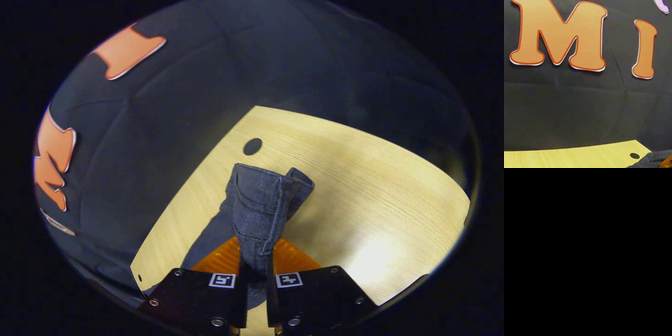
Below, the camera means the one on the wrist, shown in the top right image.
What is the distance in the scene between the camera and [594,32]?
0.607 metres

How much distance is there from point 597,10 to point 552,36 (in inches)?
8.56

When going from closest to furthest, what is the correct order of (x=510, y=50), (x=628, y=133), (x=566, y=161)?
1. (x=510, y=50)
2. (x=566, y=161)
3. (x=628, y=133)

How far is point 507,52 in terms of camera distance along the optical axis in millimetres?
515

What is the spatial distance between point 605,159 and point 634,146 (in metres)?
0.259

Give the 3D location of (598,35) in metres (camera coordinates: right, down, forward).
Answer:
(0.060, -0.203, 0.625)

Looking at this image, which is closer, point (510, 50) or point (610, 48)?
point (510, 50)

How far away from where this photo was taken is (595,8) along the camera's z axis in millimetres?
586

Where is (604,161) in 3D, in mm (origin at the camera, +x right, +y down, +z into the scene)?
(109, 365, 691)

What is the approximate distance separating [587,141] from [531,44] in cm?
52.9

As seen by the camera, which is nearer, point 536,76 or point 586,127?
point 536,76

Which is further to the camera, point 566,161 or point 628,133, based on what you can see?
point 628,133

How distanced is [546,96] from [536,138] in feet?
0.692

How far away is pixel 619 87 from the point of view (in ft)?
2.424

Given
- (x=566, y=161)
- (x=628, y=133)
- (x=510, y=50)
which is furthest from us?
(x=628, y=133)

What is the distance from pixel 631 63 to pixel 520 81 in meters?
0.483

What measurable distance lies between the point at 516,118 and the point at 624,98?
486 mm

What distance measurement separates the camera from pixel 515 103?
22.26 inches

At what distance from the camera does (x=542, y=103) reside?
608 mm

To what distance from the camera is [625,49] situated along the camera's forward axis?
27.60 inches

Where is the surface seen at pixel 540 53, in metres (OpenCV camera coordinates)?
(-0.155, -0.118, 0.552)

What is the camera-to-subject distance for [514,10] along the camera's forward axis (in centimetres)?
50.0

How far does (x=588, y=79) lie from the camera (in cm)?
65.8
